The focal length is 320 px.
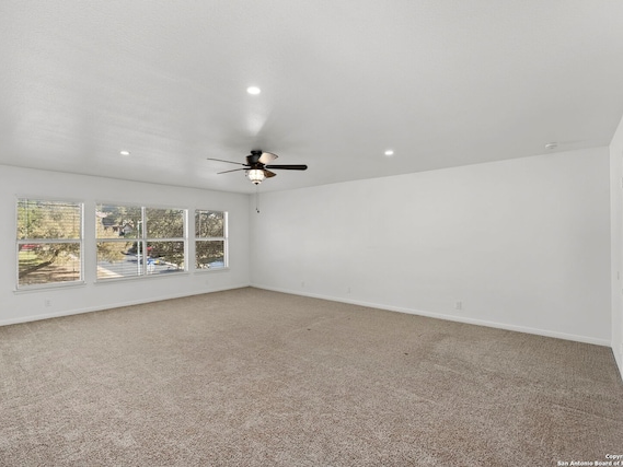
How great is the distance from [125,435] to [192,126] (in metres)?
2.72

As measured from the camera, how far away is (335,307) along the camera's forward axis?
20.4ft

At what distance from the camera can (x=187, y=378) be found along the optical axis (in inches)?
122

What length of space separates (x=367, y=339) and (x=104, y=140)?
4.08 metres

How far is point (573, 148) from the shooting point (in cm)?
422

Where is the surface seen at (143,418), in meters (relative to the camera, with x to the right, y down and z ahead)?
(-1.28, 1.41, 2.41)

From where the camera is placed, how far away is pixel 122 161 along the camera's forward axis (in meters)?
4.70

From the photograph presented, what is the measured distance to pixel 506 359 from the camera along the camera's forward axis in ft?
12.1

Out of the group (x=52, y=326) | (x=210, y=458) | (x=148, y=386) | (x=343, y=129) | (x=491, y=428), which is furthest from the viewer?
(x=52, y=326)

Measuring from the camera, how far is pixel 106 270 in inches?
239

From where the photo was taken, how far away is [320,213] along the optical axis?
7.16m

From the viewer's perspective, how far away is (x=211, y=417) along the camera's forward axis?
2448 millimetres

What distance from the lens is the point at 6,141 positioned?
3.66m

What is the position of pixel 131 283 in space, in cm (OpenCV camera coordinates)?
(-362, 101, 638)

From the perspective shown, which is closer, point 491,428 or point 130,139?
point 491,428

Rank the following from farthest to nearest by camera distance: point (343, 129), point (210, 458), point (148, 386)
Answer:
point (343, 129)
point (148, 386)
point (210, 458)

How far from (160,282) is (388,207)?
497 cm

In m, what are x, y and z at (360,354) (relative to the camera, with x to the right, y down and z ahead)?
(0.57, 1.42, 3.79)

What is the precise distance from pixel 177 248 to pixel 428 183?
5436 millimetres

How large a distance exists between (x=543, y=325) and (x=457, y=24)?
4.40m

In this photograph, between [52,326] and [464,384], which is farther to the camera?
[52,326]

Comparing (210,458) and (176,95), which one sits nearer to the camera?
(210,458)

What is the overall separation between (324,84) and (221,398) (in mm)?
2681
